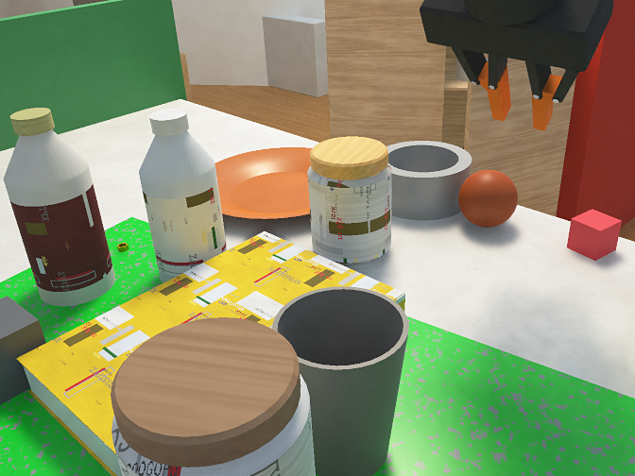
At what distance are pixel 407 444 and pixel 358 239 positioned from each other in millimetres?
214

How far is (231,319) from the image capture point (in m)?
0.28

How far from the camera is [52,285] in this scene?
0.55m

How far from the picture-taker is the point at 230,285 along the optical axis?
1.685 ft

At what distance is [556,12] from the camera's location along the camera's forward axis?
400 millimetres

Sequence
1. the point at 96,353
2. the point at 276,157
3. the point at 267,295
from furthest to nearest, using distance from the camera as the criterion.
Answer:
1. the point at 276,157
2. the point at 267,295
3. the point at 96,353

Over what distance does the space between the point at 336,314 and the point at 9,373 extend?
0.785 feet

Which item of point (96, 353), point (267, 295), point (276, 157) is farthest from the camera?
point (276, 157)

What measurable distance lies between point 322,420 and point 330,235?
0.819 feet

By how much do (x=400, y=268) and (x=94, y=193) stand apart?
0.28m

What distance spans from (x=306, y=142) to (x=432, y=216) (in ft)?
0.91

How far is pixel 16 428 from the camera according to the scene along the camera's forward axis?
43.1 cm

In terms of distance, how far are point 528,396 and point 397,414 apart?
9.0 cm

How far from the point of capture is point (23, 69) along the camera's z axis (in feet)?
2.93

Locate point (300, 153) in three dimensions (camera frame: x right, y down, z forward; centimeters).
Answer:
(-2.1, -10.5, 79.8)

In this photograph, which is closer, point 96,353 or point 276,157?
point 96,353

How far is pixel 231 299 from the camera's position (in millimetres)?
496

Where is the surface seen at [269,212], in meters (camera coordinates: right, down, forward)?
(-0.051, -0.027, 0.685)

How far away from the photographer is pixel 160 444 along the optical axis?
226 mm

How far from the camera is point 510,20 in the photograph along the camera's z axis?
15.75 inches

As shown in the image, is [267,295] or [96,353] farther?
[267,295]

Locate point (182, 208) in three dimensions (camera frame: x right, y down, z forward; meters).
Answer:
(-0.111, -0.024, 0.528)
